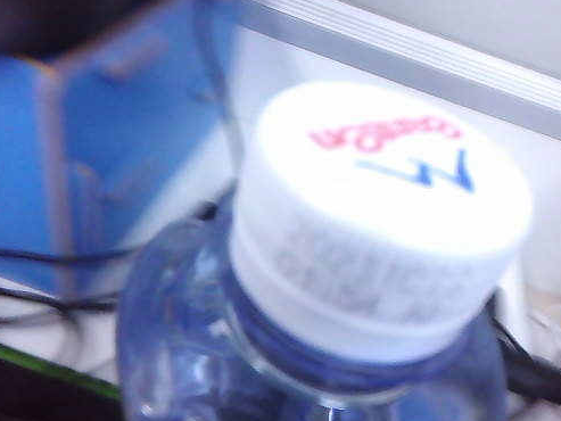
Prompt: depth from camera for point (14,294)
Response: 24.5 cm

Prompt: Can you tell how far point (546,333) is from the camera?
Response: 36.3 cm

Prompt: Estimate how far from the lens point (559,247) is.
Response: 38.6 cm

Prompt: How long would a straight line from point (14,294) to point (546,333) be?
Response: 33.8 cm

